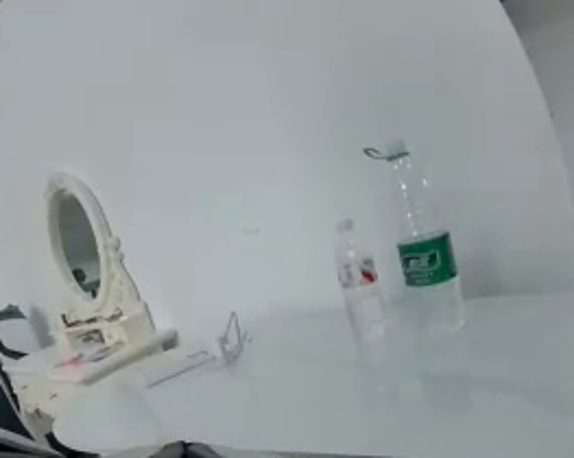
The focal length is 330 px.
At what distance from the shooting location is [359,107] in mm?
801

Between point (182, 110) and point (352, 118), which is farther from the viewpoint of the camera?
point (182, 110)

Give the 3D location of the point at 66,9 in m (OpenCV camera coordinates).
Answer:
(-0.913, -1.058, 1.186)

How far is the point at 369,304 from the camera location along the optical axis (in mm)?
609

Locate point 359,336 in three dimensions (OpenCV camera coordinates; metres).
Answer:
(0.144, 0.202, 0.629)

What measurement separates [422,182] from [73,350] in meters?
1.426

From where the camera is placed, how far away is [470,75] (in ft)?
2.266

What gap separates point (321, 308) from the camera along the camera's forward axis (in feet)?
2.978

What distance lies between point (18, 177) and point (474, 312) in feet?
7.165

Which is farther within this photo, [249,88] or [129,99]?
[129,99]

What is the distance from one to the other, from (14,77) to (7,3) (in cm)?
55.0

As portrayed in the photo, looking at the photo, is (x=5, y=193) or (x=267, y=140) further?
(x=5, y=193)

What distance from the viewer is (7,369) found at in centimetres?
117.3

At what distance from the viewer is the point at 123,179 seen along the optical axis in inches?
46.24

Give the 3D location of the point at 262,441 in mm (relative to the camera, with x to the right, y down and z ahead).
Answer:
(-18, 259, 359)

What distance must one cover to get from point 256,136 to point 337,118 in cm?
22.4

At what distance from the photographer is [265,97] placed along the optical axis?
89.3cm

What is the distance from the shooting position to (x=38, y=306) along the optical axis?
166.7 cm

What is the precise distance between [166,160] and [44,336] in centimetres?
160.9

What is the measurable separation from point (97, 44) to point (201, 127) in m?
0.666

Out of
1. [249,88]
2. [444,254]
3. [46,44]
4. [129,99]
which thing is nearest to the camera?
[444,254]

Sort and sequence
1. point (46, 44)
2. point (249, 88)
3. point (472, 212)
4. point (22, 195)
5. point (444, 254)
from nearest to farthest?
point (444, 254), point (472, 212), point (249, 88), point (46, 44), point (22, 195)

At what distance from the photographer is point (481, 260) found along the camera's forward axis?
72.7 cm
